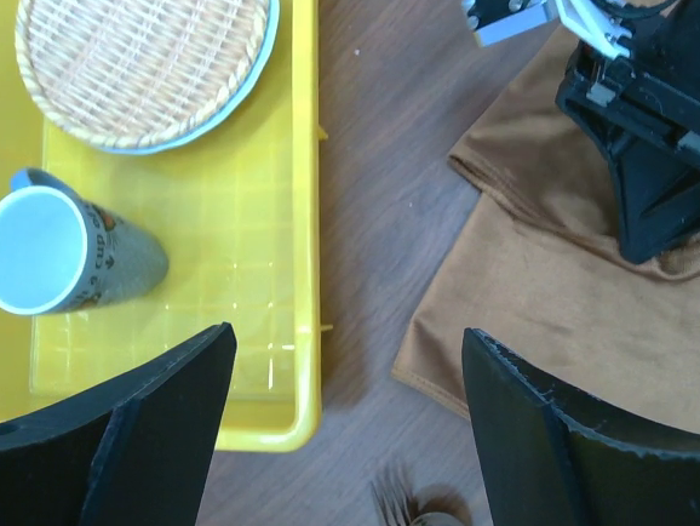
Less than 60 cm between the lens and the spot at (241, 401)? Yep
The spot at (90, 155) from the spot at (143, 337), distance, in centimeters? Close to 14.4 cm.
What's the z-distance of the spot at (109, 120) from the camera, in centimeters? Roughly 31.2 cm from the viewpoint.
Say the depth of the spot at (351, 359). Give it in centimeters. Approximately 30.7 cm.
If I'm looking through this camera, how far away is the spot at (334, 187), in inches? Estimated at 12.6 in.
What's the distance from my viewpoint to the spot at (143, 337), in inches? Close to 13.2 in.
